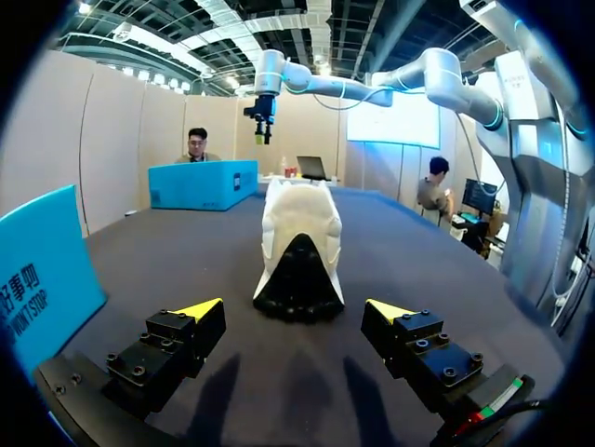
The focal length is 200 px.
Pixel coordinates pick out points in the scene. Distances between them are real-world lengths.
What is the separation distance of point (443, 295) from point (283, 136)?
2.57 m

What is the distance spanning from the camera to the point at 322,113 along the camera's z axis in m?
2.17

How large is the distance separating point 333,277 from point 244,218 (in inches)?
13.46

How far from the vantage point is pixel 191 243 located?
31.9 cm

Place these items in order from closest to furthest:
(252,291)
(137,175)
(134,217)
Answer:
(252,291) → (134,217) → (137,175)

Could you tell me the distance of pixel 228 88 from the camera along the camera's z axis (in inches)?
167.27

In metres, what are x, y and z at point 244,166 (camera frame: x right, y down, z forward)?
(-0.180, -0.217, 0.648)

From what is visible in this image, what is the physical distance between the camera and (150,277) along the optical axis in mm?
207

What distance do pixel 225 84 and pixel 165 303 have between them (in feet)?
19.91

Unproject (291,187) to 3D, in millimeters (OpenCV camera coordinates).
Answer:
(-3, -34, 163)

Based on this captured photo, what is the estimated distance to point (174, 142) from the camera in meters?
1.97

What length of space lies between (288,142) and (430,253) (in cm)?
240.4

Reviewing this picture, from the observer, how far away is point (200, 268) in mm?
247

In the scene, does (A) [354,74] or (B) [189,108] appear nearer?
(B) [189,108]

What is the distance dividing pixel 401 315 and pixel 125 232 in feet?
1.73

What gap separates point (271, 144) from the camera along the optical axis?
2.45 metres

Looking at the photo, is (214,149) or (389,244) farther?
(214,149)

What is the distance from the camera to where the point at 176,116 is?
1.84 meters

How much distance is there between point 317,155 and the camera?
2.36 meters

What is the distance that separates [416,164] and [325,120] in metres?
1.23

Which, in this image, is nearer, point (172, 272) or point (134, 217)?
point (172, 272)

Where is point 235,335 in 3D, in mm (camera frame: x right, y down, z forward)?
(-53, 95, 150)

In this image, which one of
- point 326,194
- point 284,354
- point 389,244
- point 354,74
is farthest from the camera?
point 354,74
